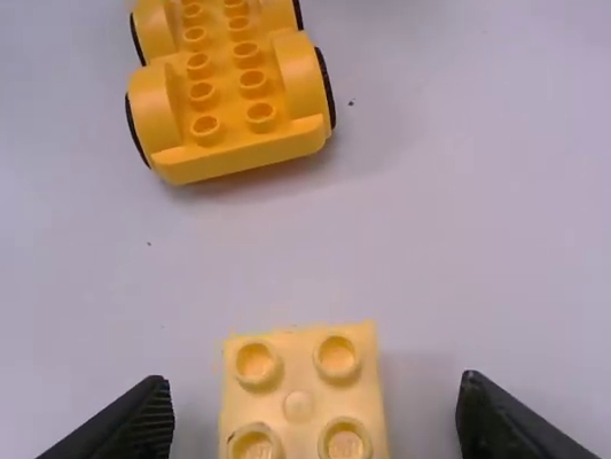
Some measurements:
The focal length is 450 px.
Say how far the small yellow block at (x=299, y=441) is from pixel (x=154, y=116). 9.4 cm
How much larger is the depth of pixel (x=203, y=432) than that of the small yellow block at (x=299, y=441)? 2.4 cm
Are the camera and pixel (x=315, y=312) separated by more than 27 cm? nope
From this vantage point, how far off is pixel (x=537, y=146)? 14.2 cm
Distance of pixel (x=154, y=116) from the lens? 12.7 cm
